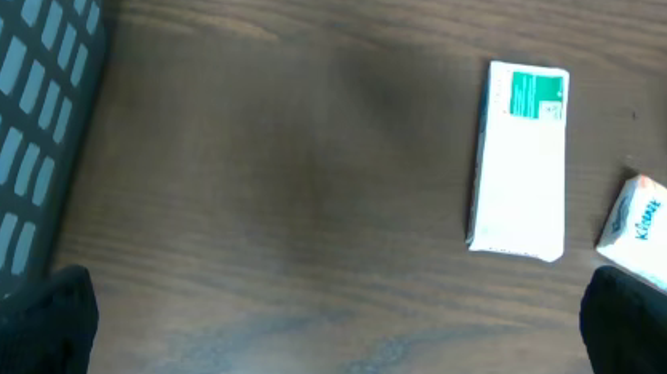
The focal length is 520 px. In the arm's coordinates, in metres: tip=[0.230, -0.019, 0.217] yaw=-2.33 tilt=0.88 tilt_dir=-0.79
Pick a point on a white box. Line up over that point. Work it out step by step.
White box: at (517, 216)
Spot straight below the gripper: (321, 330)
Offset right in the picture ≈ 0.113 m
Offset up in the picture ≈ 0.062 m
Picture right, in the arm's axes = (cos(yaw), sin(yaw)) = (cos(-2.33), sin(-2.33)) = (-0.688, -0.725)
Picture up, in the arm's axes = (-sin(yaw), cos(yaw)) = (0.725, -0.688)
Move = offset right × picture right + offset up × picture up = 0.113 × (-0.688, -0.725) + 0.062 × (0.725, -0.688) = (-0.033, -0.125) m
Target = tip + move = (0.230, -0.019) + (-0.033, -0.125) = (0.197, -0.144) m
Length of the move = √((-0.033)² + (-0.125)²) = 0.129 m
Lined up before the move (within 0.02 m)? 0.129 ≥ 0.02, so no
